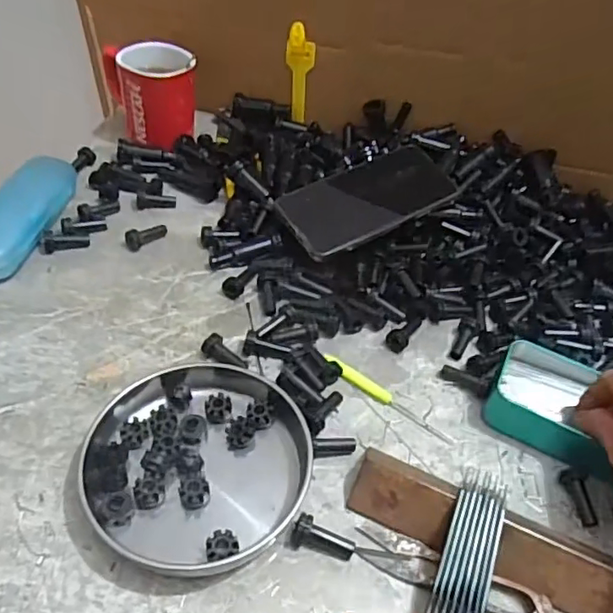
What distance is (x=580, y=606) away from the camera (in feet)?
1.127

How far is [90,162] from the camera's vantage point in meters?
0.600

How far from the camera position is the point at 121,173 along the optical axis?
1.920ft

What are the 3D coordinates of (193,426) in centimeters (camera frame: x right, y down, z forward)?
(-7.7, 8.2, 39.1)

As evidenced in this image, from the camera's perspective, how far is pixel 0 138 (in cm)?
161.5

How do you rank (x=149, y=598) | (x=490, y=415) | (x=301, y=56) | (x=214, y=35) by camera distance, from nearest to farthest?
(x=149, y=598)
(x=490, y=415)
(x=301, y=56)
(x=214, y=35)

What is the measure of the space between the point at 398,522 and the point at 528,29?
0.515 m

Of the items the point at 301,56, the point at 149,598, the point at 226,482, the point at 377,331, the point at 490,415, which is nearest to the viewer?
the point at 149,598

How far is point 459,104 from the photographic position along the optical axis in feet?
2.190

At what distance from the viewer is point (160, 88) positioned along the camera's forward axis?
619 millimetres

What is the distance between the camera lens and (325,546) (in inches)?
13.96

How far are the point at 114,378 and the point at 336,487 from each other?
7.06 inches

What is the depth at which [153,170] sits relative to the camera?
60.2 centimetres

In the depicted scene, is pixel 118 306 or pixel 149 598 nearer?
pixel 149 598

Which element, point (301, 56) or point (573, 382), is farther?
point (301, 56)

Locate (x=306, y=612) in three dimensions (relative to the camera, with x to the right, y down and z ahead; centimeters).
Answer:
(0.0, 17.6, 33.0)

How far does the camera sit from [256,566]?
34.5 centimetres

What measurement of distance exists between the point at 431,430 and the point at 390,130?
370 mm

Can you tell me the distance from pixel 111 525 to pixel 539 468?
0.959 ft

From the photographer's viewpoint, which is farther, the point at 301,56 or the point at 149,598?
the point at 301,56

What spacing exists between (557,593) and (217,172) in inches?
18.48

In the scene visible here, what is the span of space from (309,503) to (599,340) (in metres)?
0.294

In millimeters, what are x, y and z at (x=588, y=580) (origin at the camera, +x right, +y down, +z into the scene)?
(168, 163, 343)
